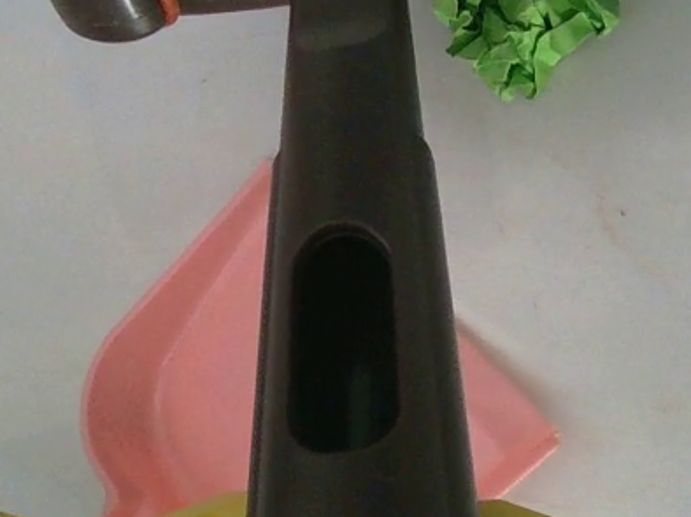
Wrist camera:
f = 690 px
camera to the spot at (x=167, y=477) distance pls
Give it in inches. Reply in plain English.
Answer: The range from the camera to the spot at (x=167, y=477) is 10.4 inches.
From this vantage point, how far off is the spot at (x=456, y=76)? Give it in inches. Reply in plain English.
Answer: The z-distance from the camera to the spot at (x=456, y=76) is 9.0 inches.
Let me know the depth of the spot at (x=470, y=254). Give it in inches. Reply in plain English.
Answer: The photo places the spot at (x=470, y=254) at a depth of 8.8 inches.
Okay, the spot at (x=218, y=28) versus the spot at (x=360, y=183): which one's closer to the camera? Reply in plain English.
Answer: Of the spot at (x=218, y=28) and the spot at (x=360, y=183), the lower depth value goes to the spot at (x=360, y=183).
Tell me if the spot at (x=239, y=132) is farther away than the spot at (x=344, y=363). Reply YES or NO.
Answer: YES
